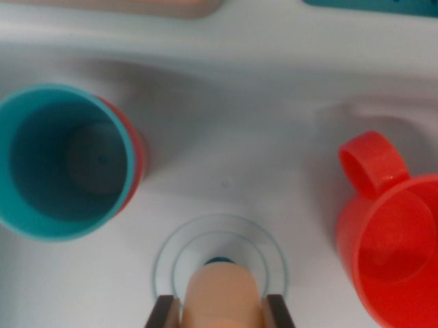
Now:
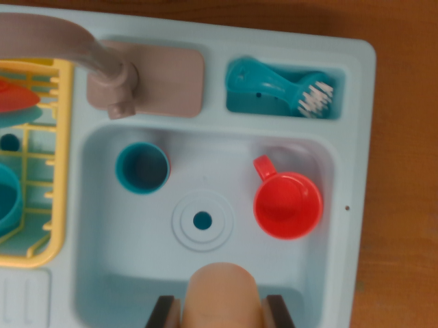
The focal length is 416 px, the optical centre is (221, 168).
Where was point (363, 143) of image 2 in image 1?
out of view
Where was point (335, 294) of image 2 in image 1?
out of view
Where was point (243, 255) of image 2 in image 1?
out of view
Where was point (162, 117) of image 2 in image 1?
[108, 10]
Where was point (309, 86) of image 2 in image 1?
out of view
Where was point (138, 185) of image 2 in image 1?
[58, 208]
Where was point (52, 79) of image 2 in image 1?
out of view
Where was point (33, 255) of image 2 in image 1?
out of view
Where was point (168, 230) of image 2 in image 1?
[144, 300]
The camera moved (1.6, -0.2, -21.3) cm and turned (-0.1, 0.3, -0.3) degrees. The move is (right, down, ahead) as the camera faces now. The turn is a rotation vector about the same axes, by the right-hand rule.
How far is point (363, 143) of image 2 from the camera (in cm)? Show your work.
Match in image 1: out of view, so can't triangulate
Depth by eye ≈ 33.3 cm
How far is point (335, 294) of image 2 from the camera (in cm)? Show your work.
Match in image 1: out of view, so can't triangulate
Depth by eye ≈ 34.8 cm
